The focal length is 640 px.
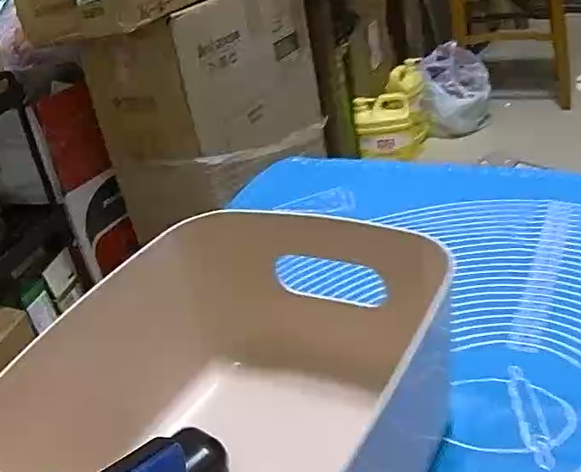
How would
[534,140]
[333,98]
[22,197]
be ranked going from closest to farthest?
[22,197], [333,98], [534,140]

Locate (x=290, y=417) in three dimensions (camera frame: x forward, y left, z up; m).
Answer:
(0.418, 0.002, -0.120)

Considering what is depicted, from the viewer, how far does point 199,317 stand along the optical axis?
1.478ft

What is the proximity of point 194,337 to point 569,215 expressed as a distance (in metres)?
0.356

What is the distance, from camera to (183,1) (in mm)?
990

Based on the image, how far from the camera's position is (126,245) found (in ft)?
4.349

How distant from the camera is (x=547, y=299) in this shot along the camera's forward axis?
1.530ft

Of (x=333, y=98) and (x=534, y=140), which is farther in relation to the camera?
(x=534, y=140)

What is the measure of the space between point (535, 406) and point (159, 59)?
836 millimetres

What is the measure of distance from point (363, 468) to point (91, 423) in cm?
20.6

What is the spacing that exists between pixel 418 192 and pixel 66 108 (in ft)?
2.541

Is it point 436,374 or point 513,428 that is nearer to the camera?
point 436,374

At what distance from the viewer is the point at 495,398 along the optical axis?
39.3 centimetres

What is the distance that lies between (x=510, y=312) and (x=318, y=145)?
0.957 metres

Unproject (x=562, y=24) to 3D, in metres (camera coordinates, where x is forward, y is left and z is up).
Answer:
(1.782, -0.810, 0.672)

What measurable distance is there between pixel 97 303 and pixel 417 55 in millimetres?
1765

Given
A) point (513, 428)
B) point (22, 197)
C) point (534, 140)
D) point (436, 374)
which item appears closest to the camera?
point (436, 374)

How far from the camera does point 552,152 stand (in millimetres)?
1646

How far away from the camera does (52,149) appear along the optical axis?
3.771 ft

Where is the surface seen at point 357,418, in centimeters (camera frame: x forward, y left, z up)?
(40.4, -4.2, -11.8)

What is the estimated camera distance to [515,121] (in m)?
1.870

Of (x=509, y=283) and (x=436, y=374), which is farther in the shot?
(x=509, y=283)

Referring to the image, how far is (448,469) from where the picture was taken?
0.353 m
